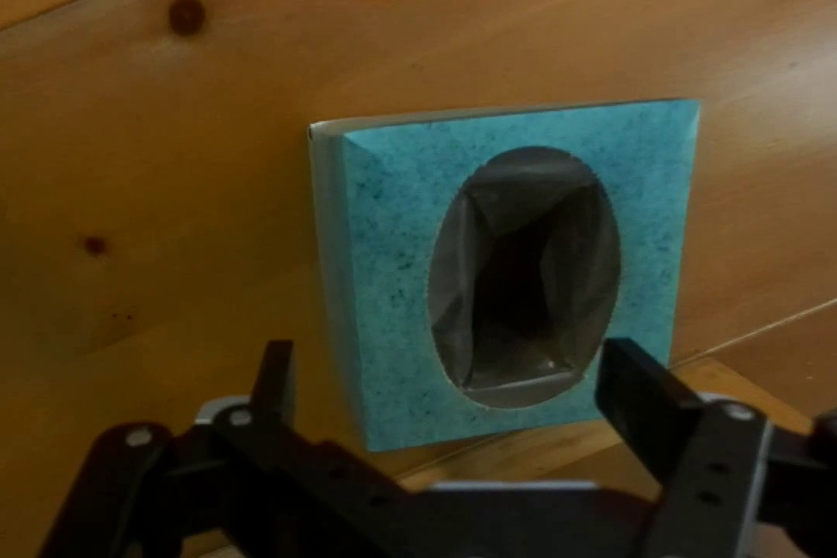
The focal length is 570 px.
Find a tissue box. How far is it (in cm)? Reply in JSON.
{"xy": [501, 214], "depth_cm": 19.6}
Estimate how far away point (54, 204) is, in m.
0.29
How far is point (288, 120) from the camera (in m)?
0.29
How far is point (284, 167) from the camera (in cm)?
30.2
